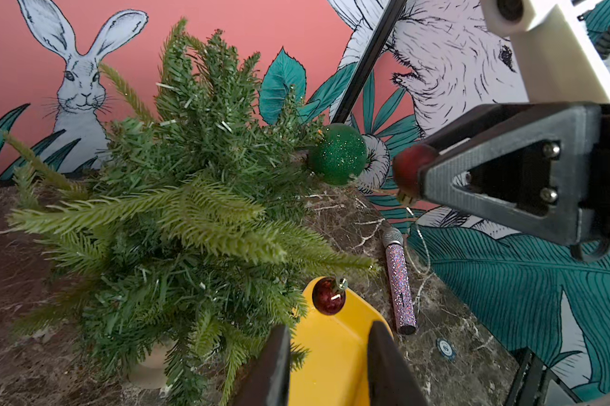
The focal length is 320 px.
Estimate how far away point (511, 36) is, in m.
0.182
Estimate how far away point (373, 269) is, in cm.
21.5
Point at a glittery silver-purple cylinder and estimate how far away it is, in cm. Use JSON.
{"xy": [400, 290], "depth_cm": 64.6}
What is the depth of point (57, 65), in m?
0.486
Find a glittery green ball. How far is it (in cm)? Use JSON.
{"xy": [336, 153], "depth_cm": 29.3}
